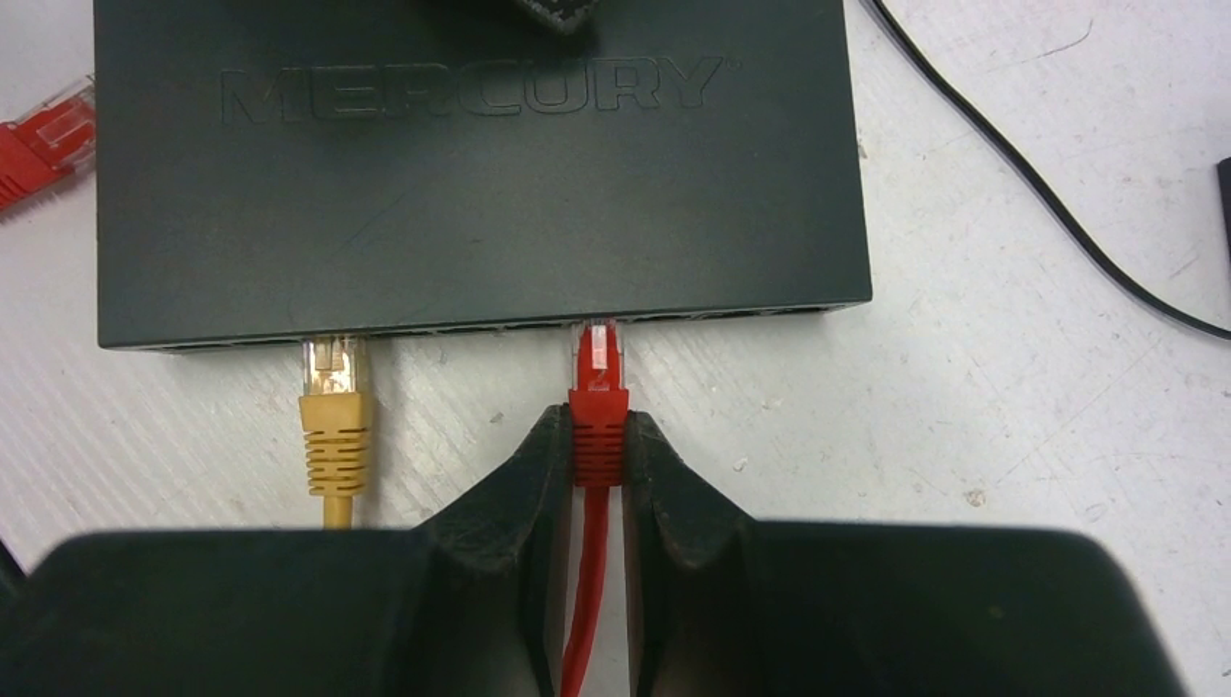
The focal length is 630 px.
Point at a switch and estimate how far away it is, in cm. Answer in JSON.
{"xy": [481, 176], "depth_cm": 13.1}
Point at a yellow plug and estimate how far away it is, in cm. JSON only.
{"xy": [334, 414], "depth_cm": 13.3}
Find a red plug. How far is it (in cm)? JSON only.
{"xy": [600, 398], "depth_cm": 13.7}
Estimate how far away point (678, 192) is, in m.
0.13
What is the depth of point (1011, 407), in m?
0.16
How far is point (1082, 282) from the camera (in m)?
0.17
